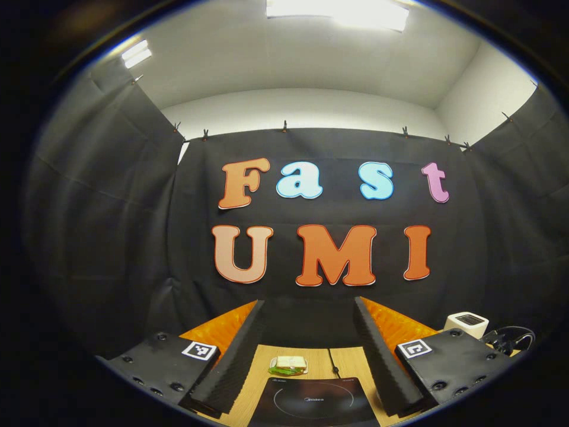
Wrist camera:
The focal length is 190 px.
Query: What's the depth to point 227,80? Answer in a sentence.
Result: In this image, the depth of point 227,80 is roughly 181.8 cm.
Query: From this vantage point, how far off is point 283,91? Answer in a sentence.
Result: The picture puts point 283,91 at a depth of 202.0 cm.
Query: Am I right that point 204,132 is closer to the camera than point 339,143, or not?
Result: Nope.
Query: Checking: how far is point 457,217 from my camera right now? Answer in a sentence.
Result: In this image, the depth of point 457,217 is roughly 67.3 cm.
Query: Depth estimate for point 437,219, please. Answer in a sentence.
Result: The depth of point 437,219 is 69.5 cm.
